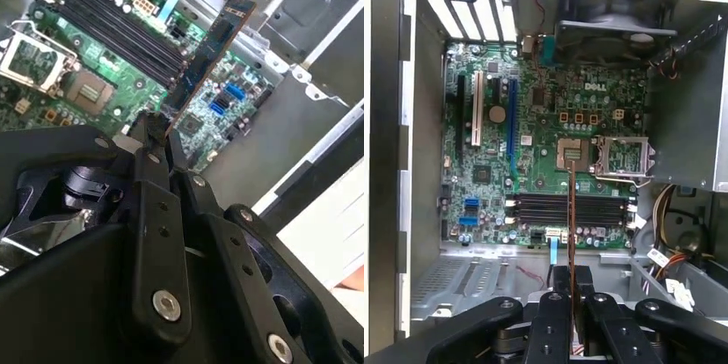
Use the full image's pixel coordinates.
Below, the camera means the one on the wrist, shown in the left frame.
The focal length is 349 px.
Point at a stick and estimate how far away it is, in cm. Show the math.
Position in the image: (213, 56)
Edges: (167, 117), (243, 0)
Span in pixels = sqrt((243 - 167)^2 + (117 - 0)^2) = 140 px
Physical span ≈ 5.7 cm
Depth = focal length * physical span / span in pixels = 349 * 5.7 / 140 = 14.2 cm
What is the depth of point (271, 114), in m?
0.342
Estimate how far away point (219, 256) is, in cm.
8.3
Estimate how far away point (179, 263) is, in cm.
7.5
